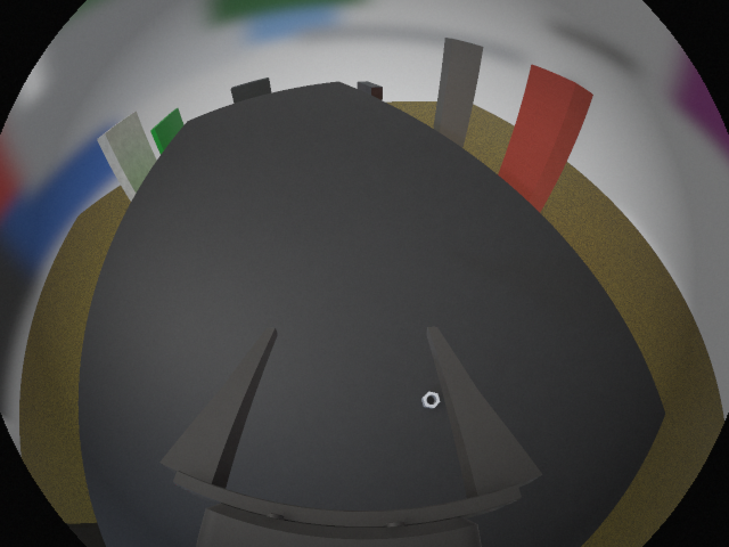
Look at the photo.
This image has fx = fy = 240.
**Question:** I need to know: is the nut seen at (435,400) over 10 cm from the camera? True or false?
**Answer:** true

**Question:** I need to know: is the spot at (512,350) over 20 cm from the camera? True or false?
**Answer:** true

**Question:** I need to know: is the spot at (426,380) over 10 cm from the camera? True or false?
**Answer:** true

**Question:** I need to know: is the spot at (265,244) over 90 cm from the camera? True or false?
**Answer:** false

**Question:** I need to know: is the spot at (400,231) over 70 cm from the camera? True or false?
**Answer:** false

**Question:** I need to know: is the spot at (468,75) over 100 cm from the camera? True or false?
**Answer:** true

